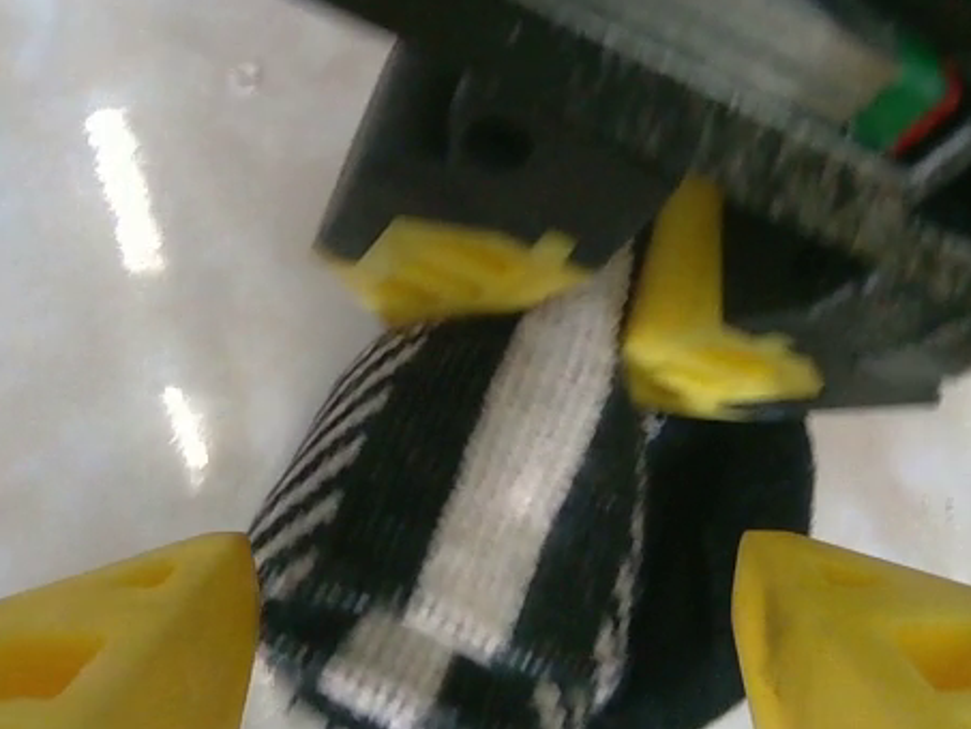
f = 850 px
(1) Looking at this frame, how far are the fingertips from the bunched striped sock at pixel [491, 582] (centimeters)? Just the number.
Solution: 0.1
